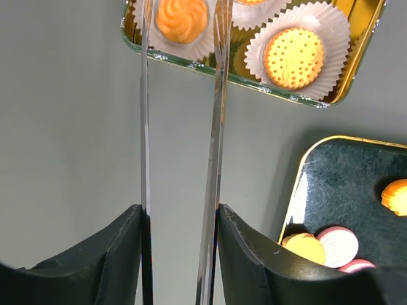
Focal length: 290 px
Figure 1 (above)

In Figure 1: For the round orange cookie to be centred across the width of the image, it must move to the left.
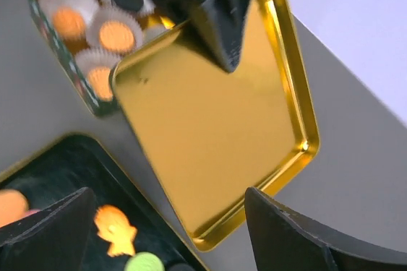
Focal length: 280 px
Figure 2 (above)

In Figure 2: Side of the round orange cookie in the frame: left.
